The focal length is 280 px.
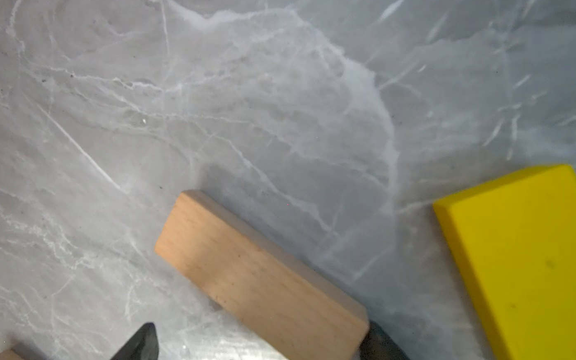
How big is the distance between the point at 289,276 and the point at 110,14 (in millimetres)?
133

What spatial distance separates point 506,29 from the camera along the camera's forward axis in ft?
0.307

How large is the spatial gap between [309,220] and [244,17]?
7.8cm

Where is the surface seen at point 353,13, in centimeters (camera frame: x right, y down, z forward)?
(2.2, -5.5, 10.1)

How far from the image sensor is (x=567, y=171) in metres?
0.078

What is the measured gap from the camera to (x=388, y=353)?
0.080m

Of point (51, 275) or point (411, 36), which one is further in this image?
point (51, 275)

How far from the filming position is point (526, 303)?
0.261 ft

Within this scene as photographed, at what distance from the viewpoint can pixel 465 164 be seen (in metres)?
0.096

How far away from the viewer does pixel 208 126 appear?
0.111 m

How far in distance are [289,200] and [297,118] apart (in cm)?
2.9

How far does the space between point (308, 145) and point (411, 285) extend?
5.7 centimetres

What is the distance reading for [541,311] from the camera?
0.079 meters

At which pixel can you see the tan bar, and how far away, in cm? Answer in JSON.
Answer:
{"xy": [260, 288], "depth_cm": 9.2}

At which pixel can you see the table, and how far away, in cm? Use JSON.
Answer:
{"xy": [258, 88], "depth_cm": 10.7}

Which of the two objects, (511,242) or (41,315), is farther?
(41,315)

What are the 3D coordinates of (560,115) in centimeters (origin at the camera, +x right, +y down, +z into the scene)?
(8.0, -1.8, 9.2)

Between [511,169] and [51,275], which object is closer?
[511,169]

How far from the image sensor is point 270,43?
0.106 meters
